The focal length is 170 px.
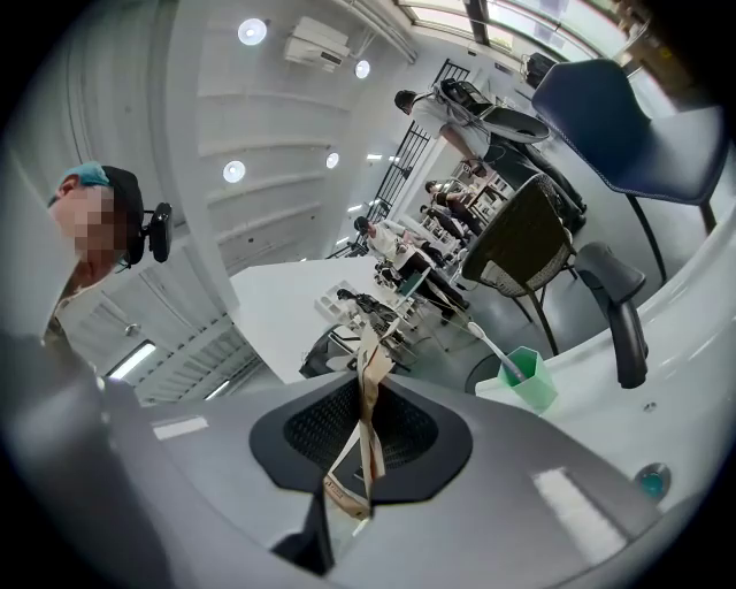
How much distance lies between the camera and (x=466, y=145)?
2.974ft

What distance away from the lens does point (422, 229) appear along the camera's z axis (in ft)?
17.292

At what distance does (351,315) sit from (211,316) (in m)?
2.549

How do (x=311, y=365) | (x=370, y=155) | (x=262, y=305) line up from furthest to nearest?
(x=370, y=155) → (x=262, y=305) → (x=311, y=365)

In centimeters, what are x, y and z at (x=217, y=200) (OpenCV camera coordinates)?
(-406.1, -234.9, 351.1)

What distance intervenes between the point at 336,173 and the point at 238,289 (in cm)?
537.0

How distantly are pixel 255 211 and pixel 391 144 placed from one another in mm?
4944

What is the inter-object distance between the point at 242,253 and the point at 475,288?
6.589 meters

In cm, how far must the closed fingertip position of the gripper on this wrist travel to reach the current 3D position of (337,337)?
221.5

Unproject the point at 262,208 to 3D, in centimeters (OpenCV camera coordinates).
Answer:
(-344.3, -256.9, 484.8)

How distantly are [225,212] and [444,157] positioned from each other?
6532 mm

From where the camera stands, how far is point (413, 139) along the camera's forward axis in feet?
13.851

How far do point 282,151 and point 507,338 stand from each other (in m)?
6.257

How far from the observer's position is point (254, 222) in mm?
4895

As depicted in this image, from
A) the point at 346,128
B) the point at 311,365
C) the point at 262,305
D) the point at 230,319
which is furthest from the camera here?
the point at 346,128

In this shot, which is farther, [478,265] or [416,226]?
[416,226]

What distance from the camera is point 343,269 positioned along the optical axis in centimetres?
434.4

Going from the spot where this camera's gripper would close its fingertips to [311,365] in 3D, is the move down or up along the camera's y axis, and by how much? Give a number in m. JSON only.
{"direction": "down", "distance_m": 0.964}

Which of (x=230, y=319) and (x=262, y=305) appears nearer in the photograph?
(x=230, y=319)

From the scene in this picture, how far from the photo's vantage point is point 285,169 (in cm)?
450.0

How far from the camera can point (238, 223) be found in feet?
14.719

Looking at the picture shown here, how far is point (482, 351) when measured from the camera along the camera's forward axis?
1049 mm

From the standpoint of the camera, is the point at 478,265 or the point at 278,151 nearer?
the point at 478,265

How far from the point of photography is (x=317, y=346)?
207.6 centimetres

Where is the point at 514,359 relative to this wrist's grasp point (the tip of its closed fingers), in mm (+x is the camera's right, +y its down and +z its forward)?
(231, 57, 106)

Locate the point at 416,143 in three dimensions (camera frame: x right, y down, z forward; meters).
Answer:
(1.416, -4.334, 4.237)

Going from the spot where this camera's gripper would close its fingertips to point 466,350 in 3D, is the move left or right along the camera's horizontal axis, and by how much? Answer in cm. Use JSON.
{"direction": "right", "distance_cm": 77.3}
